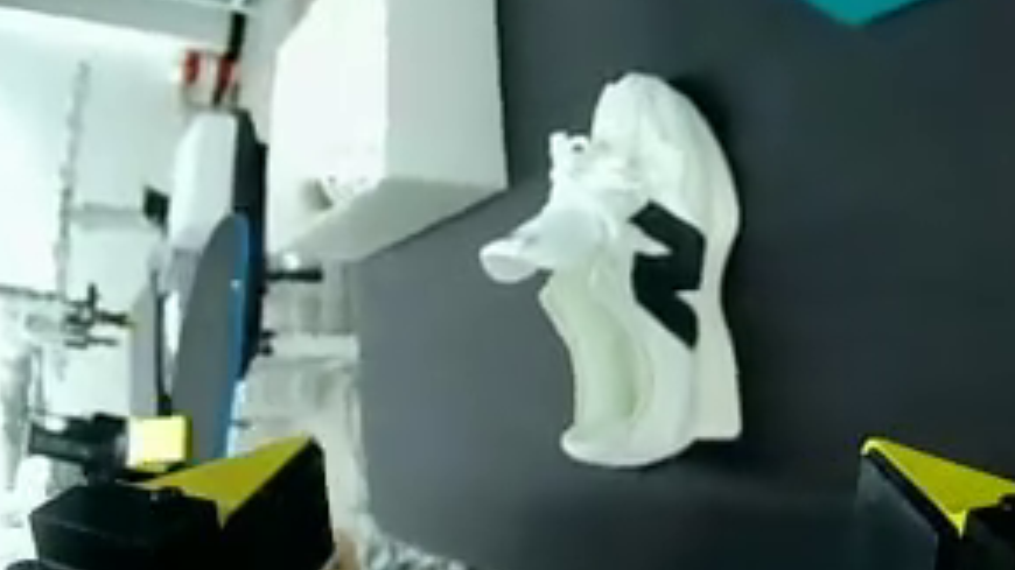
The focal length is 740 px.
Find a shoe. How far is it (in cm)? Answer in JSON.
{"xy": [628, 278], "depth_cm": 48.9}
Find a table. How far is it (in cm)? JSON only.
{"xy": [593, 487], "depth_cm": 61.9}
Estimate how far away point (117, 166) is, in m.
4.05
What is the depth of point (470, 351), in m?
0.79
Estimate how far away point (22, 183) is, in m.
3.57
